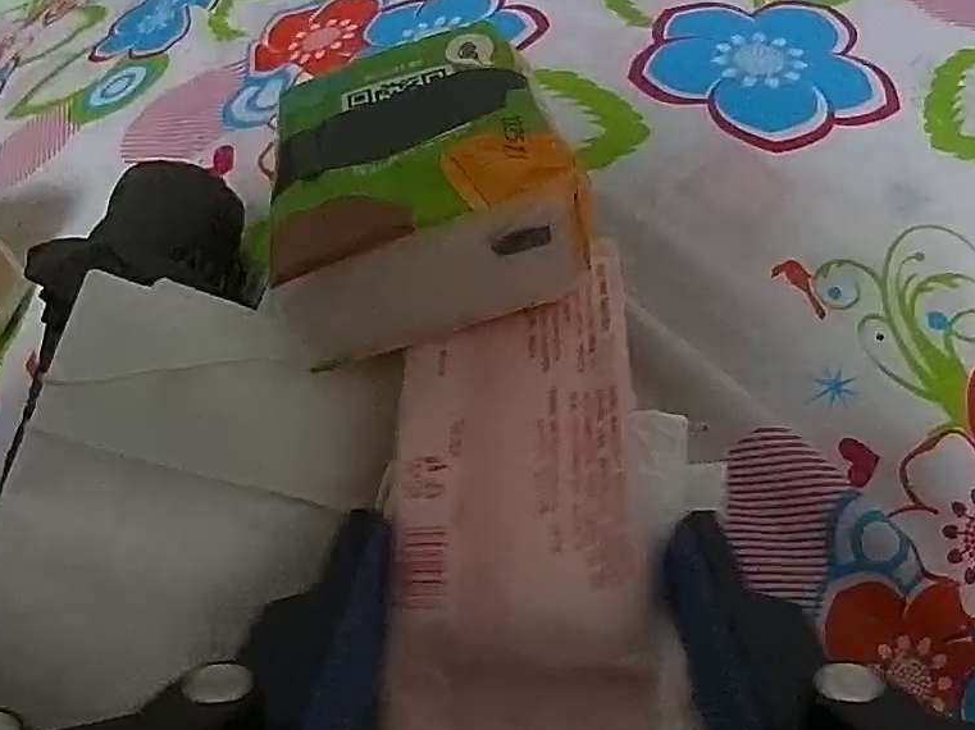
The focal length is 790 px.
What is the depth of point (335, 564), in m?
0.10
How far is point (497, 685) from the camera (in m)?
0.10
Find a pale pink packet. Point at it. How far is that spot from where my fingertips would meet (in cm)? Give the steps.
Where the fingertips would meet: pixel (535, 551), depth ≈ 12.9 cm
Pale pink packet: pixel (518, 643), depth ≈ 10.6 cm
Forward = object depth − fingertip depth = 10.6 − 12.9 = -2.3 cm
Right of the fingertips ≈ -0.3 cm
Down from the fingertips ≈ 0.7 cm
Total distance = √(forward² + right² + down²) = √((-2.3)² + (-0.3)² + 0.7²) = 2.4 cm
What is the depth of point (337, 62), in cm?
26.5
